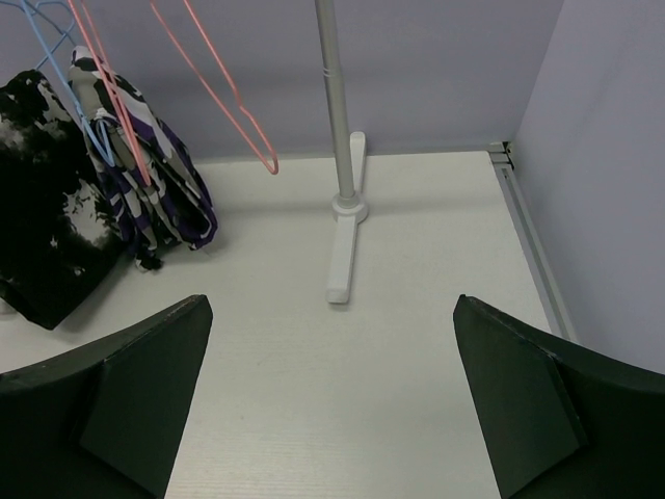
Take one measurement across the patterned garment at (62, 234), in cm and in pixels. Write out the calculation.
Actual size ≈ 28.8 cm
Edge pixels: (62, 106), (62, 319)
Size in pixels = 319 - 106 = 213 px
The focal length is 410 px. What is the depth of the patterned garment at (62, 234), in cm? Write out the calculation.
Depth = focal length × actual size / size in pixels = 410 × 28.8 / 213 = 55.4 cm
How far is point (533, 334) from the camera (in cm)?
10.1
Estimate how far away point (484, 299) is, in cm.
57.3
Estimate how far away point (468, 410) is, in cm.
48.3
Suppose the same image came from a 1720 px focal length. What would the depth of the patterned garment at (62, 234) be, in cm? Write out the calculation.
Depth = focal length × actual size / size in pixels = 1720 × 28.8 / 213 = 232.6 cm
